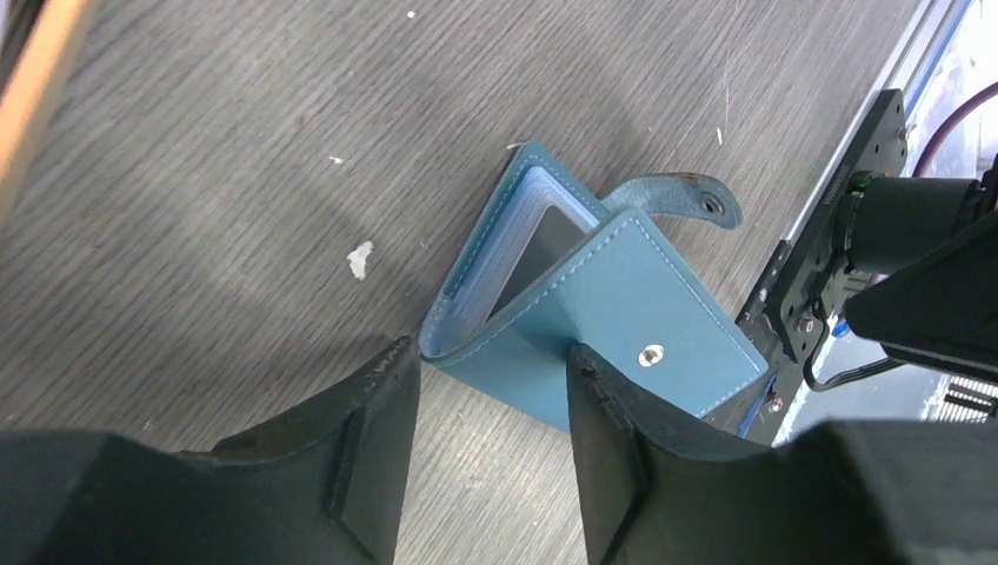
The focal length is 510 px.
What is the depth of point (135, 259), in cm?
10.9
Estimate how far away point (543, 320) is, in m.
0.140
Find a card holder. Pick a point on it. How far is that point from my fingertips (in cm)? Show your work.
Where the fingertips would meet: at (490, 347), depth ≈ 14.9 cm
Card holder: at (618, 299), depth ≈ 14.2 cm
Forward = object depth - fingertip depth = 14.2 - 14.9 = -0.7 cm
Right of the fingertips ≈ 3.6 cm
Down from the fingertips ≈ -1.4 cm
Straight-line distance = √(forward² + right² + down²) = √((-0.7)² + 3.6² + (-1.4)²) = 3.9 cm
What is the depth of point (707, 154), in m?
0.236
